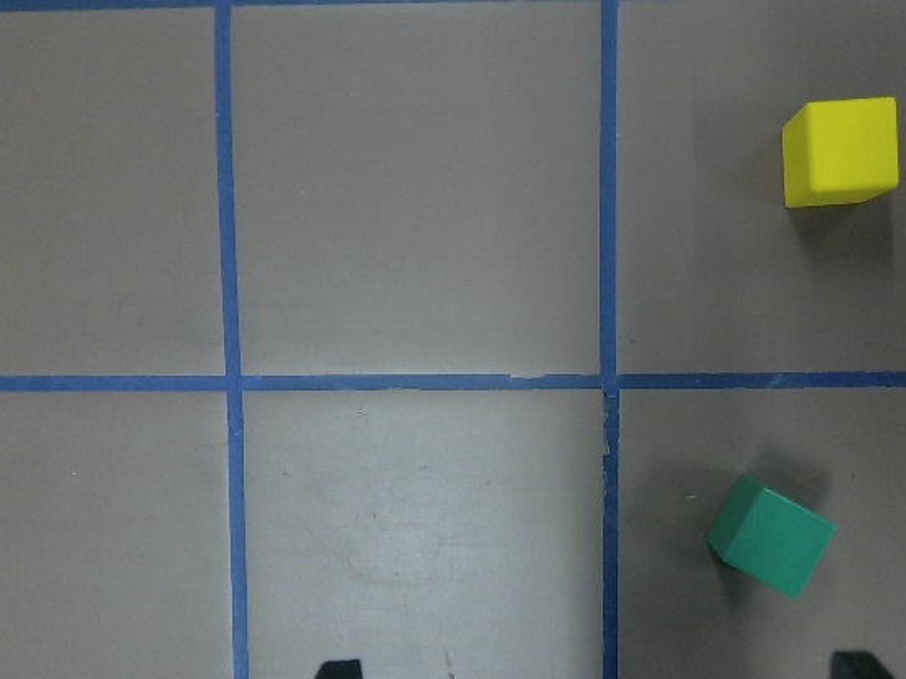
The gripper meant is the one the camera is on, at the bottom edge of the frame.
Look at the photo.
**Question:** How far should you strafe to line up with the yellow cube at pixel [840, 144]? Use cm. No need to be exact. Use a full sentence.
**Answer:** The side-to-side move that centers the gripper on the yellow cube at pixel [840, 144] is 16 cm to the right.

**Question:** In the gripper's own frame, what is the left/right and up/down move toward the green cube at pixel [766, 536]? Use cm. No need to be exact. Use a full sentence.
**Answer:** The sideways and vertical offset from the gripper's axis to the green cube at pixel [766, 536] is 12 cm to the right and 5 cm down.

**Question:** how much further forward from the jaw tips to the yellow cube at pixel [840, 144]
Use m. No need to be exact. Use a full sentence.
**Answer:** In the pointing direction, the distance still to close between the jaws and the yellow cube at pixel [840, 144] is 0.28 m.

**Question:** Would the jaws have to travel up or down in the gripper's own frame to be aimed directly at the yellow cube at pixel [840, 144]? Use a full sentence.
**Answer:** For pointing at the yellow cube at pixel [840, 144], the required vertical shift in the end effector's frame is up.

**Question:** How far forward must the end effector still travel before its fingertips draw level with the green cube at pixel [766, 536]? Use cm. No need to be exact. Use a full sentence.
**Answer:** Along where the gripper points, the separation between its tips and the green cube at pixel [766, 536] is 27 cm.

